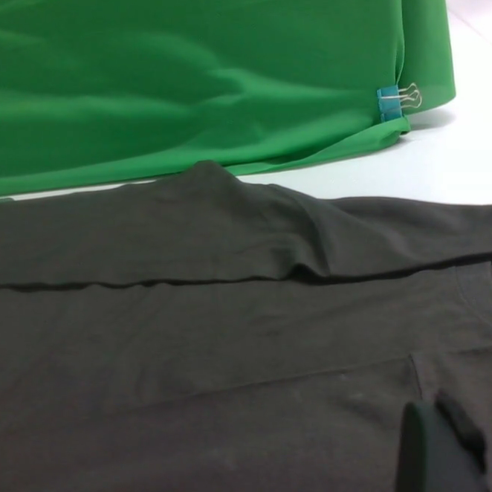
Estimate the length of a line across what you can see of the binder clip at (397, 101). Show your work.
Actual size ~ 4.4 cm
Edge pixels: (379, 105), (422, 97)
Size in pixels = sqrt((422 - 379)**2 + (105 - 97)**2) = 44 px
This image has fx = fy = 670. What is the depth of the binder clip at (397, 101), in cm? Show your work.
Depth = focal length * actual size / size in pixels = 670 * 4.4 / 44 = 67.0 cm
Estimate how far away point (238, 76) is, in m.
0.632
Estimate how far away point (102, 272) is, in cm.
48.5
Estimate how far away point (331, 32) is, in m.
0.613
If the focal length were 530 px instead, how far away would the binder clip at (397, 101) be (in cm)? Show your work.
Depth = focal length * actual size / size in pixels = 530 * 4.4 / 44 = 53.0 cm
